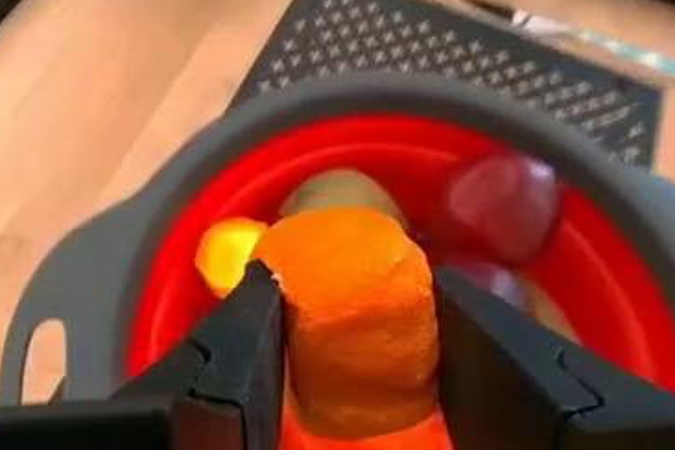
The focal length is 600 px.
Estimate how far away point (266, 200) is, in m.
0.221
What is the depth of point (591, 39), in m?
0.535
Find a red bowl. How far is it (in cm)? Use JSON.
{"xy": [402, 148], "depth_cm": 23.1}
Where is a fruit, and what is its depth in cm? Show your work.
Location: (345, 260)
Edge pixels: (329, 209), (385, 432)
Size in pixels = √((385 − 329)² + (432 − 209)²) = 230 px
Physical size ≈ 3.9 cm
Depth = focal length × physical size / size in pixels = 600 × 3.9 / 230 = 10.2 cm
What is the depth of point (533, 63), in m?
0.336
